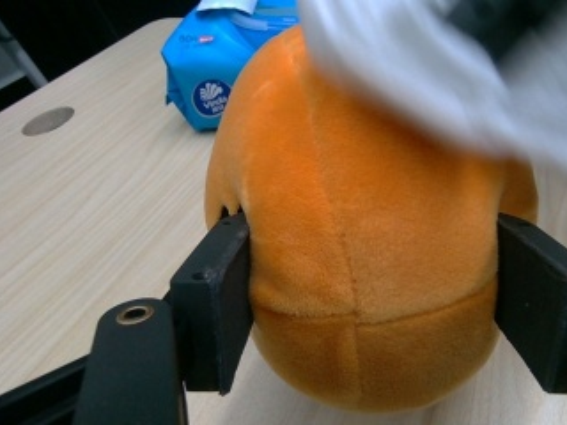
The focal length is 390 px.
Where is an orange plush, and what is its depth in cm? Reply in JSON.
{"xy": [371, 206], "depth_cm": 7.6}
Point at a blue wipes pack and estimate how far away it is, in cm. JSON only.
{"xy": [225, 29], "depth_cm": 28.0}
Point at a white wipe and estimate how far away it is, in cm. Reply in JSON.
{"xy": [548, 110], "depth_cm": 8.0}
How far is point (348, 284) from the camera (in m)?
0.077
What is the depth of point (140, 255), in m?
0.234
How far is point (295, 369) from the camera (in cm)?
8.5
